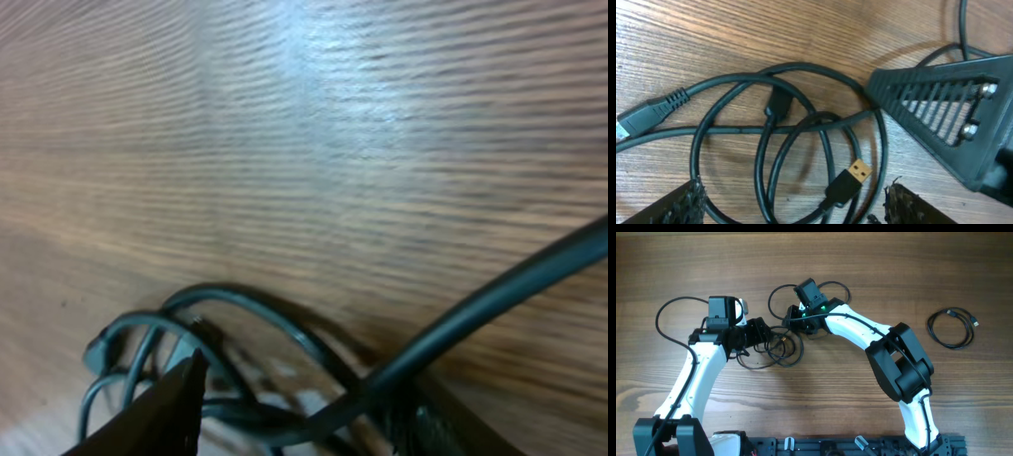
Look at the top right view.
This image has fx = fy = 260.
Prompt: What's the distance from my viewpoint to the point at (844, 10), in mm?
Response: approximately 199 millimeters

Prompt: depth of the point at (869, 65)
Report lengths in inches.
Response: approximately 8.5 inches

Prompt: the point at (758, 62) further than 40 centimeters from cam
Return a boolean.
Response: false

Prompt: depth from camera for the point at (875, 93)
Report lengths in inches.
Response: approximately 7.0 inches

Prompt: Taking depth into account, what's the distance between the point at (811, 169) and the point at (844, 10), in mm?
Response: approximately 125 millimeters

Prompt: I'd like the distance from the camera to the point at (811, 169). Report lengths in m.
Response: approximately 0.208 meters

